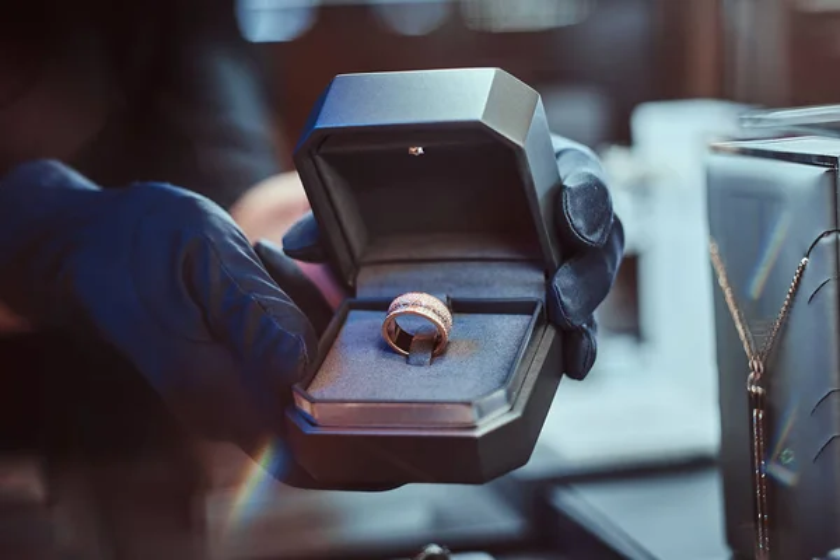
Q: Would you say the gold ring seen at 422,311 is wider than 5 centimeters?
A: Nope
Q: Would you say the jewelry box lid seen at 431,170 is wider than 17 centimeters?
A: Nope
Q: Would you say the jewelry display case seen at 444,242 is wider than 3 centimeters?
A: Yep
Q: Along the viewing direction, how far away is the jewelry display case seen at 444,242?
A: 46.1 centimeters
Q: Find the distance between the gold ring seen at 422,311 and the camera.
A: 42.1 centimeters
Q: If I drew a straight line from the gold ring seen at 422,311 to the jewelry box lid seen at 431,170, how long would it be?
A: 5.1 centimeters
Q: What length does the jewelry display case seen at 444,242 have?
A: 11.8 centimeters
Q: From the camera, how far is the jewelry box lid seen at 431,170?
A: 45.0 centimeters
